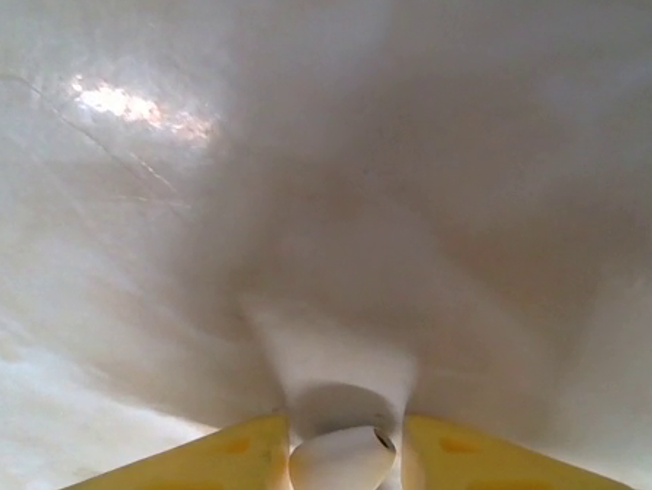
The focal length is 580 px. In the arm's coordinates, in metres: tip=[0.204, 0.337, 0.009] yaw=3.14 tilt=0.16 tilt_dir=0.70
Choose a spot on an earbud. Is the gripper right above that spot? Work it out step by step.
Earbud: at (339, 467)
Spot straight below the gripper: (346, 443)
Gap right in the picture ≈ -0.001 m
Gap up in the picture ≈ 0.001 m
Picture right, in the arm's axes = (cos(yaw), sin(yaw)) = (cos(3.14), sin(3.14)) = (-1.000, 0.002)
Picture up, in the arm's axes = (-sin(yaw), cos(yaw)) = (-0.002, -1.000)
Move = gap right · picture right + gap up · picture up = -0.001 · (-1.000, 0.002) + 0.001 · (-0.002, -1.000) = (0.001, -0.001) m
Target = tip + move = (0.204, 0.337) + (0.001, -0.001) = (0.205, 0.336) m
Length of the move = √(0.001² + (-0.001)²) = 0.001 m
Lined up (within 0.02 m)? 0.001 < 0.02, so yes
